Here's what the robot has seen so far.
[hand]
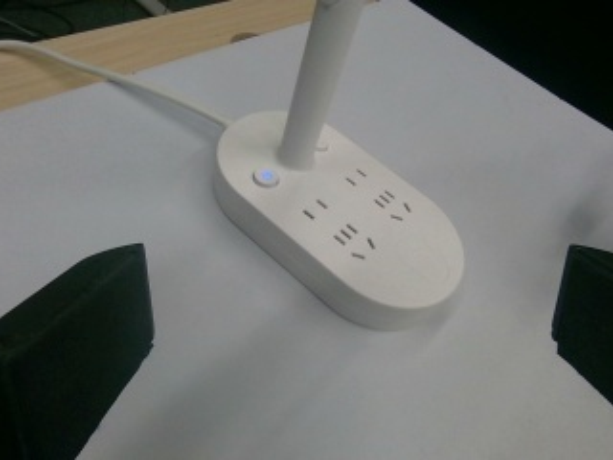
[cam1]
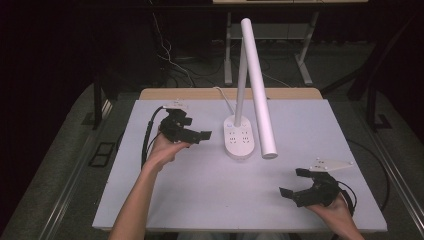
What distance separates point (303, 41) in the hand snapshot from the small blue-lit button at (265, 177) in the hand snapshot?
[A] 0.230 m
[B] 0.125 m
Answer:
A
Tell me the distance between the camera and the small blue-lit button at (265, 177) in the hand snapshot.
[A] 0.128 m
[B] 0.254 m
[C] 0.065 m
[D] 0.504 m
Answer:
B
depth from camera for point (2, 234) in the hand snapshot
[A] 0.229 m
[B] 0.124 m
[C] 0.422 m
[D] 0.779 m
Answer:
A
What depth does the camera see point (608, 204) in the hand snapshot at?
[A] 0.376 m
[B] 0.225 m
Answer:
A
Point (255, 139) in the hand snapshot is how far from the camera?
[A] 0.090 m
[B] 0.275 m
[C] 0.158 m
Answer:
B
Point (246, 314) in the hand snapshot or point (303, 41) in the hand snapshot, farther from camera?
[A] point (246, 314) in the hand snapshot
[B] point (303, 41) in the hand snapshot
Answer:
B
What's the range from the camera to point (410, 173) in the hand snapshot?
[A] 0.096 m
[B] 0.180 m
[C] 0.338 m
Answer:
C
